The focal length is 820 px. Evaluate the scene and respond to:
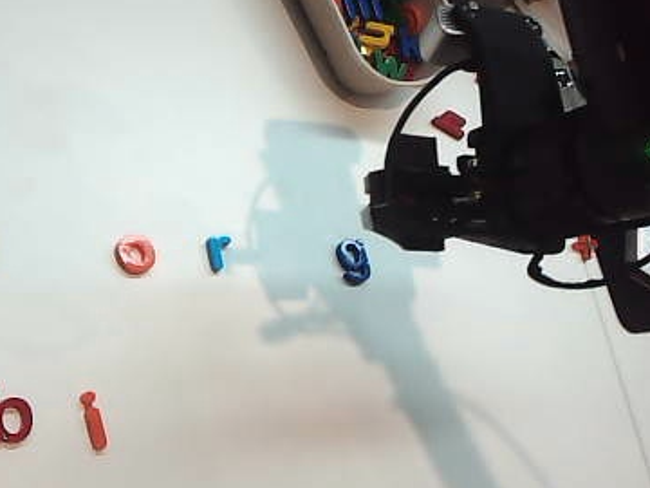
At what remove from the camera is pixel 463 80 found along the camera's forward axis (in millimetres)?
741

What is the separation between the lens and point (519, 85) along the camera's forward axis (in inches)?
17.11

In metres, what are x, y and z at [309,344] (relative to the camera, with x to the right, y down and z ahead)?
(-0.010, 0.066, 0.537)

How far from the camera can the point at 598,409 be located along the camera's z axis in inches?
26.29

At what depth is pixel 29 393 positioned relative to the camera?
0.424 m

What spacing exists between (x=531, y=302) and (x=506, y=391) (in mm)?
89

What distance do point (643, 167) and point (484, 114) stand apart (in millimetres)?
105

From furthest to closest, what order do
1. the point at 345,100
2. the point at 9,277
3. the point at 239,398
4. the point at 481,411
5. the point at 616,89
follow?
the point at 345,100 → the point at 481,411 → the point at 239,398 → the point at 9,277 → the point at 616,89

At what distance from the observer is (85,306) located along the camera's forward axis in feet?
1.511

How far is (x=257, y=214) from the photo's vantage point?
21.91 inches

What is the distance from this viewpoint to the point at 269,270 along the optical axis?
54.3 cm

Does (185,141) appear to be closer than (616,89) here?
No

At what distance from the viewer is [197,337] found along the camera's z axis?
49.3 cm

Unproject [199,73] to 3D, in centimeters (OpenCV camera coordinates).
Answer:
(-8.9, -12.0, 57.8)

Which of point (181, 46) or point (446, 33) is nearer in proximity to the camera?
point (446, 33)

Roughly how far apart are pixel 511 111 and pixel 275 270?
194 millimetres

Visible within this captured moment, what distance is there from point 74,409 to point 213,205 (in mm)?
169
